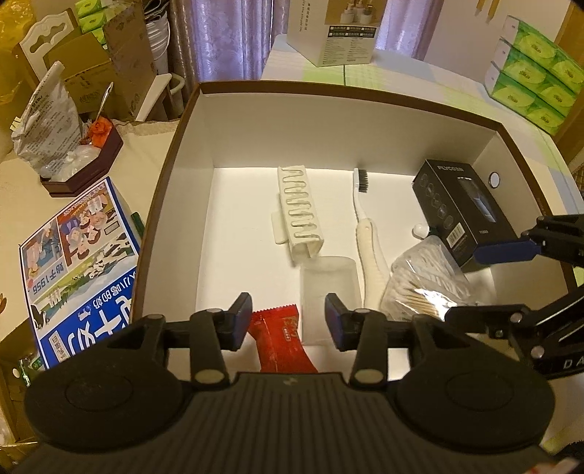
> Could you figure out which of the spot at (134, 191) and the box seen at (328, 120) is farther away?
The spot at (134, 191) sits farther back.
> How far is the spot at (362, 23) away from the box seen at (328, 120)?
Close to 29.6 cm.
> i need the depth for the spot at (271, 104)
23.0 cm, roughly.
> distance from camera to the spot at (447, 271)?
23.4 cm, roughly.
